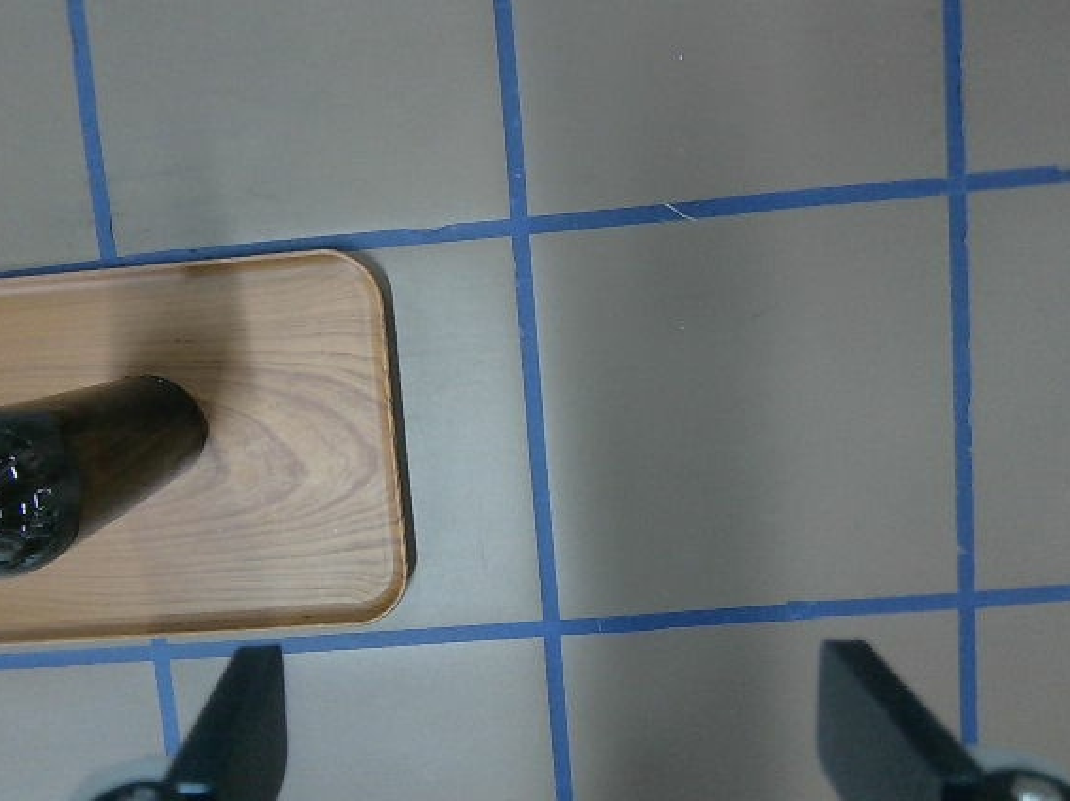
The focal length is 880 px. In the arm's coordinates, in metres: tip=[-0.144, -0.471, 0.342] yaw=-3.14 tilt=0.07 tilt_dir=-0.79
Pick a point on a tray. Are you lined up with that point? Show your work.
Tray: pixel (280, 531)
Going straight down, the gripper lands at: (533, 409)
Offset right in the picture ≈ -0.154 m
Offset up in the picture ≈ -0.073 m
Picture right, in the arm's axes = (cos(yaw), sin(yaw)) = (cos(-3.14), sin(-3.14)) = (-1.000, -0.002)
Picture up, in the arm's axes = (-sin(yaw), cos(yaw)) = (0.002, -1.000)
Move = offset right * picture right + offset up * picture up = -0.154 * (-1.000, -0.002) + (-0.073) * (0.002, -1.000) = (0.154, 0.073) m
Goal = tip + move = (-0.144, -0.471) + (0.154, 0.073) = (0.010, -0.398) m
Length of the move = sqrt(0.154^2 + 0.073^2) = 0.170 m
Lined up (within 0.02 m)? 0.170 >= 0.02, so no
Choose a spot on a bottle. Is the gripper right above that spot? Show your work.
Bottle: pixel (16, 480)
Going straight down, the gripper lands at: (533, 409)
Offset right in the picture ≈ -0.212 m
Offset up in the picture ≈ -0.005 m
Picture right, in the arm's axes = (cos(yaw), sin(yaw)) = (cos(-3.14), sin(-3.14)) = (-1.000, -0.002)
Picture up, in the arm's axes = (-sin(yaw), cos(yaw)) = (0.002, -1.000)
Move = offset right * picture right + offset up * picture up = -0.212 * (-1.000, -0.002) + (-0.005) * (0.002, -1.000) = (0.212, 0.005) m
Goal = tip + move = (-0.144, -0.471) + (0.212, 0.005) = (0.068, -0.466) m
Length of the move = sqrt(0.212^2 + 0.005^2) = 0.212 m
Lined up (within 0.02 m)? 0.212 >= 0.02, so no
